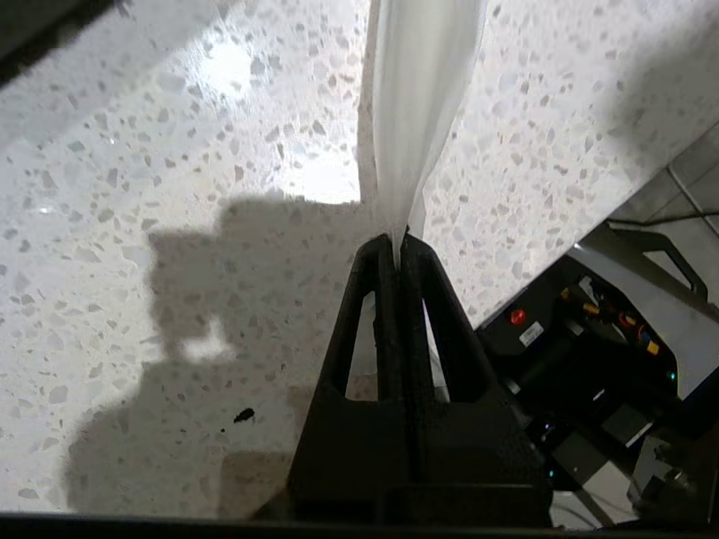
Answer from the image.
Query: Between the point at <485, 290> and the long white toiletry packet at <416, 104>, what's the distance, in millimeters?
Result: roughly 60 mm
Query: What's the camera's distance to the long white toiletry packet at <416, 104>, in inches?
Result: roughly 5.7 in
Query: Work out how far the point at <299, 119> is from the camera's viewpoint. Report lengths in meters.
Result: roughly 0.145 m
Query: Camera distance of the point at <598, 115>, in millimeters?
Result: roughly 155 mm
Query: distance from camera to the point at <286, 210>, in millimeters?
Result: roughly 146 mm
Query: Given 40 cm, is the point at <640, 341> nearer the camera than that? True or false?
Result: false
